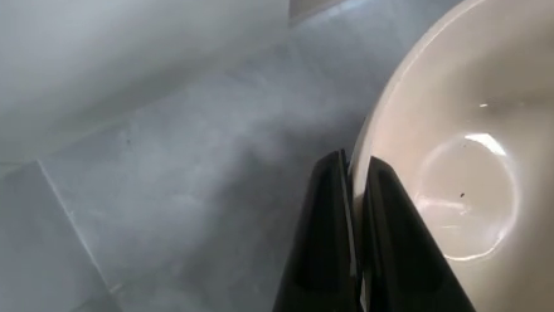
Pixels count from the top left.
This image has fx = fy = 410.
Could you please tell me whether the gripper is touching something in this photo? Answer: Yes, it is.
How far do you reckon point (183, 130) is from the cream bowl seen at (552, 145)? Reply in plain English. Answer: I'd say 621 mm.
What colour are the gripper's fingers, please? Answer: The gripper's fingers are black.
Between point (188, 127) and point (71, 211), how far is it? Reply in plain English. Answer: Around 237 mm, point to point.
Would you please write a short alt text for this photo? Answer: A black gripper holds a cream bowl by its rim above a grey tiled floor.
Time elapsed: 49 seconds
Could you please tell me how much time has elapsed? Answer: 49 seconds
